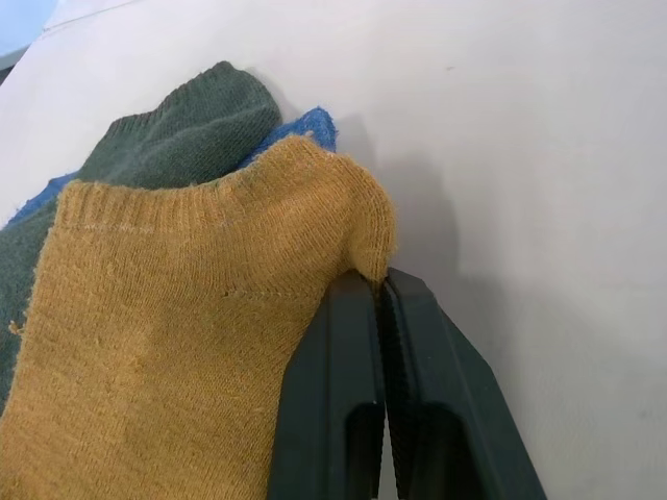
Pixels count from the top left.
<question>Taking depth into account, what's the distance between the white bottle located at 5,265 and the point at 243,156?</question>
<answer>I can't tell, because I don't see any white bottle.</answer>
